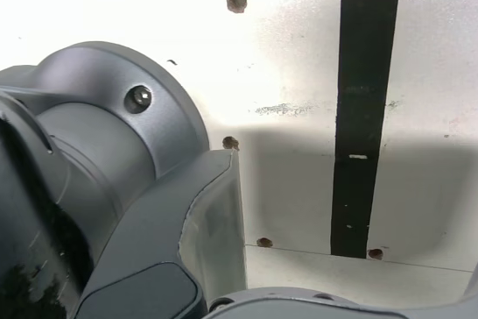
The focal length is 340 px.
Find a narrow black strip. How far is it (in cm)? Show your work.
Pixel: (362, 114)
Opposite edges: (336, 114), (383, 116)
Apparent size = sqrt((383 - 336)^2 + (116 - 114)^2) = 47 px
Actual size: about 2.0 cm
Depth = focal length * actual size / apparent size = 340 * 2.0 / 47 = 14.5 cm
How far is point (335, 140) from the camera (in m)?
0.160
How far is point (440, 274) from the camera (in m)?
0.189
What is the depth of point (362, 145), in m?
0.158
